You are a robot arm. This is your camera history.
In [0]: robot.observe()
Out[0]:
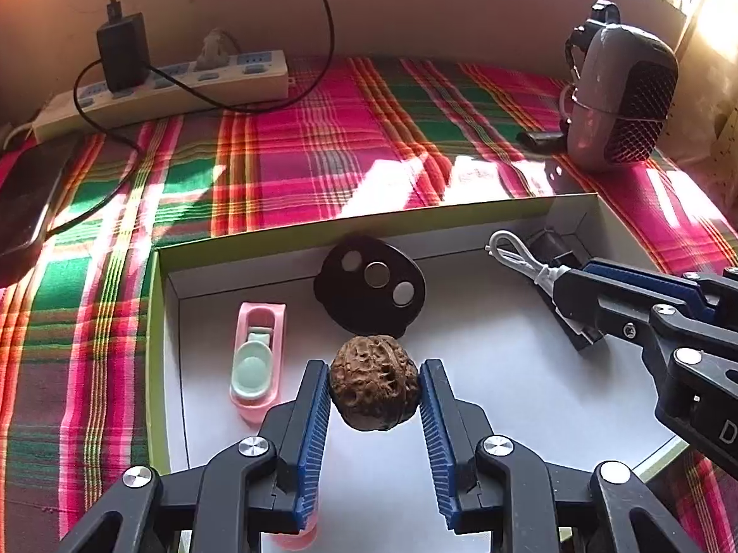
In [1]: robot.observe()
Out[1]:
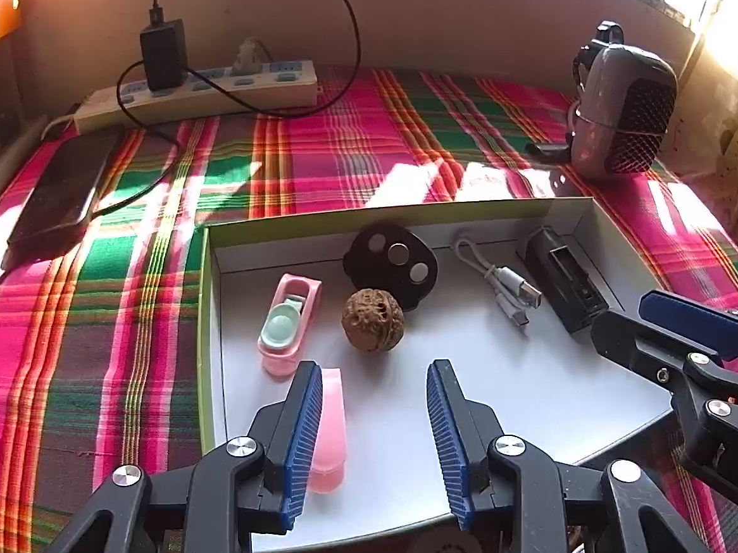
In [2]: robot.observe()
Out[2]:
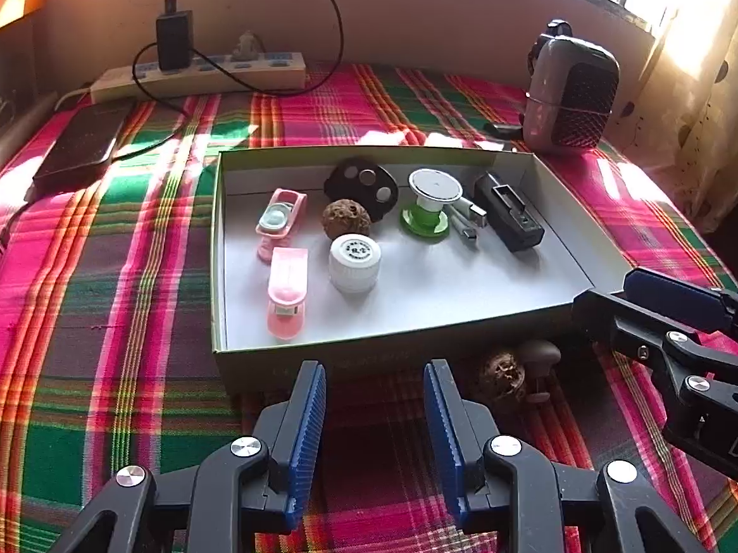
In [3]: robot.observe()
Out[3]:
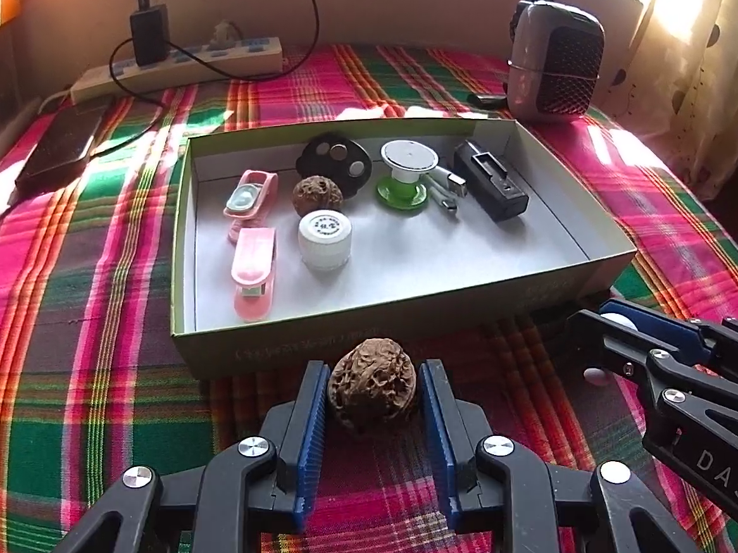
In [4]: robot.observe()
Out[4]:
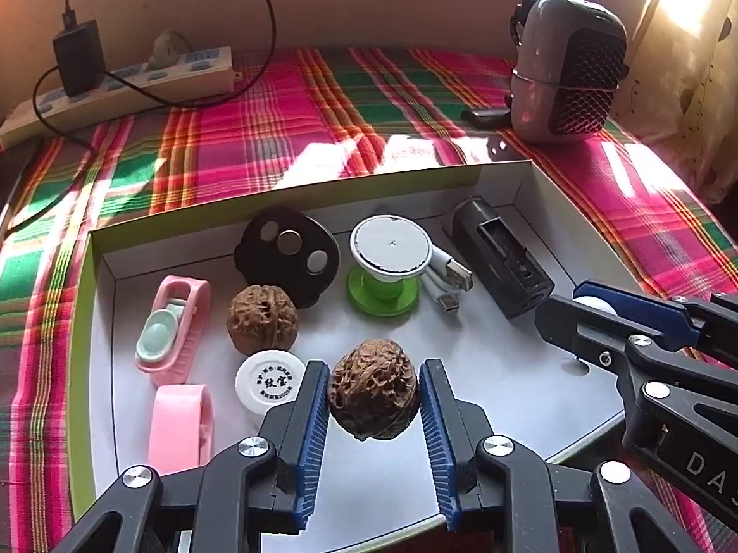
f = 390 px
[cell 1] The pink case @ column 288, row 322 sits 15.9 cm from the camera.
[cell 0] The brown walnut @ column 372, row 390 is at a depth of 10.4 cm.
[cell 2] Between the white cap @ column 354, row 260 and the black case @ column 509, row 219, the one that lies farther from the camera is the black case.
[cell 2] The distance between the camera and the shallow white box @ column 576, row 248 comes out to 25.5 cm.
